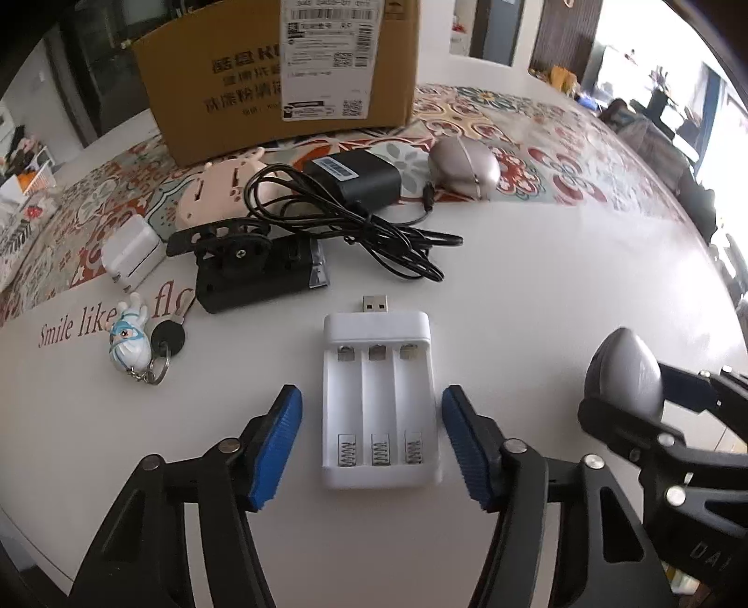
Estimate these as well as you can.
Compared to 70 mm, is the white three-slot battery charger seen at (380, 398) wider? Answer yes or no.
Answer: No.
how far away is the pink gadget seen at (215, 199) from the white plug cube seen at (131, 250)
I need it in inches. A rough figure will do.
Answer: 3 in.
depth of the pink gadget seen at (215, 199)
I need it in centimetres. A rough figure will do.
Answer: 14 cm.
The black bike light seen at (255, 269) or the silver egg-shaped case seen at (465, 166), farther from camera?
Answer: The silver egg-shaped case.
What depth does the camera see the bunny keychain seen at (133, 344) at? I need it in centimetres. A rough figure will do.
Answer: 11 cm.
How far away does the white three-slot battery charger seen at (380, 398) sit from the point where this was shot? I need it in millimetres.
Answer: 120 mm.
